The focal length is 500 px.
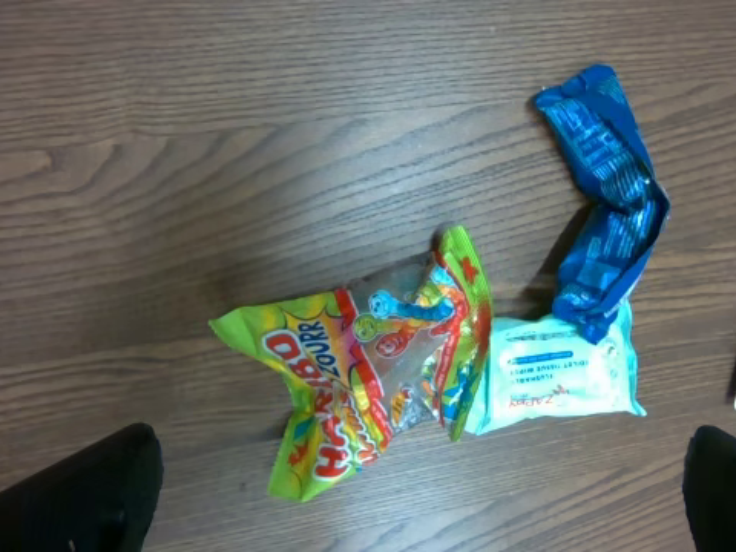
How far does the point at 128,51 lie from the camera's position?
30.4cm

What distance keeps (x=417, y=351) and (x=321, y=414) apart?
0.223 ft

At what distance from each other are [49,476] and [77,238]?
0.27 m

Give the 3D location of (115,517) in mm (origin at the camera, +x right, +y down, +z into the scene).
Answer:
(-42, 41, 88)

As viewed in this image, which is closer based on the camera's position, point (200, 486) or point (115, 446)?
point (115, 446)

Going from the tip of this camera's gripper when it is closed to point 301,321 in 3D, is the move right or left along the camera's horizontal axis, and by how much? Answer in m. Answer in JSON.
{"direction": "left", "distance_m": 0.046}

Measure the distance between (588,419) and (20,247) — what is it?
39.5 centimetres

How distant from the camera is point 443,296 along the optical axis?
0.30m

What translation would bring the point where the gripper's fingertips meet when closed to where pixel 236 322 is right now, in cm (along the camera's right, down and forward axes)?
(-8.3, -0.7, 19.9)

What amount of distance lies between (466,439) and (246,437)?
153mm

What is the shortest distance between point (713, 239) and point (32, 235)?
46.2 centimetres

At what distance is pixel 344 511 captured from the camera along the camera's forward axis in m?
0.35

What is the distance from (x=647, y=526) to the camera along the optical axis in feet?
1.25

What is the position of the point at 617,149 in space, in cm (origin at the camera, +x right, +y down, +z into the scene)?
(15.9, -8.1, 30.3)

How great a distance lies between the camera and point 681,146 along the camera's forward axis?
34.3 centimetres

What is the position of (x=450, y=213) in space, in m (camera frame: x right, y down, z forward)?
(0.056, -0.042, 0.333)

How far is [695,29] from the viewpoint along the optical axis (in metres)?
0.33

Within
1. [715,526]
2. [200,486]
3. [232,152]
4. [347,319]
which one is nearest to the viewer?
[715,526]

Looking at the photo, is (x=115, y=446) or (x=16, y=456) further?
(x=16, y=456)

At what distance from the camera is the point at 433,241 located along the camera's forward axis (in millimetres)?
335

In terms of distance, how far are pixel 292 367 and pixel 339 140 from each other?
0.14m

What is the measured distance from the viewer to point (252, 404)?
0.34 metres

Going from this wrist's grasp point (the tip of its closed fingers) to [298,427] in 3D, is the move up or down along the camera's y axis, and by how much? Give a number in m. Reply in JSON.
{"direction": "down", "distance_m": 0.062}

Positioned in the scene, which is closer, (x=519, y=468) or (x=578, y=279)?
(x=578, y=279)

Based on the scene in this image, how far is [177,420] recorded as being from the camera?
0.33 metres

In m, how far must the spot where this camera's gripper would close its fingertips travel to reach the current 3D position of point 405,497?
0.29

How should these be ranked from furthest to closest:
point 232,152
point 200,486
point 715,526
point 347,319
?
point 200,486
point 232,152
point 347,319
point 715,526
